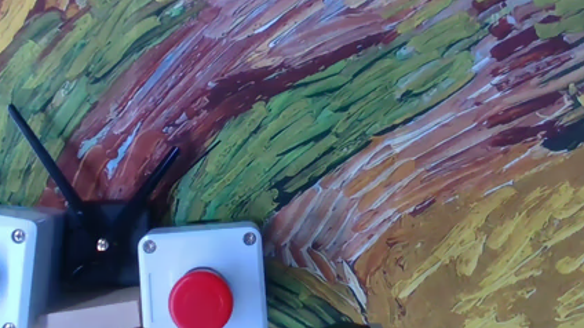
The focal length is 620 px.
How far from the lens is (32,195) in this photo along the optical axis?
0.414 meters

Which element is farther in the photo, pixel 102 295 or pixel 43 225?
pixel 102 295

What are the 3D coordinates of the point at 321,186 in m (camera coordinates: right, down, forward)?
(0.020, 0.016, 0.430)

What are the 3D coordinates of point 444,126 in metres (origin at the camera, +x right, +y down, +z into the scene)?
(0.104, -0.026, 0.436)

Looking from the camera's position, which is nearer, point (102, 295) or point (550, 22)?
point (102, 295)

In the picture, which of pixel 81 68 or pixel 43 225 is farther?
pixel 81 68

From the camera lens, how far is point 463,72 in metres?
0.437

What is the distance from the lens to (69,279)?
15.94 inches

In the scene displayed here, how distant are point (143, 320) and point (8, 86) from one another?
0.611ft

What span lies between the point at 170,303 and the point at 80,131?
15.3cm

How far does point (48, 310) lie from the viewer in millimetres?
366

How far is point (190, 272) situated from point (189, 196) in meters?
0.092

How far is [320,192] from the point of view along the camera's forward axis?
0.430 meters

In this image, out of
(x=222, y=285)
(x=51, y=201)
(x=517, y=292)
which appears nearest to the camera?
(x=222, y=285)

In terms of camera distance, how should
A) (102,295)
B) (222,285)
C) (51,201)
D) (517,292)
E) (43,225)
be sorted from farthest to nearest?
(517,292) > (51,201) > (102,295) > (43,225) > (222,285)

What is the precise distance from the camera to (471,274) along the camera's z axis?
439mm

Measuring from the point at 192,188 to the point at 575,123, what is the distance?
10.52 inches

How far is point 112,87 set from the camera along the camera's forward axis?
41.8 centimetres

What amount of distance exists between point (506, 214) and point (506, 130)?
0.190 ft

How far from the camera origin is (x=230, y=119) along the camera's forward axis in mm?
424

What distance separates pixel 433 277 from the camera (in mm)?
437

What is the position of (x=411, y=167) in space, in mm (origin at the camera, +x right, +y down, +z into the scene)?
(82, 2, 434)

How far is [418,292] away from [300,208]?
9.9 centimetres
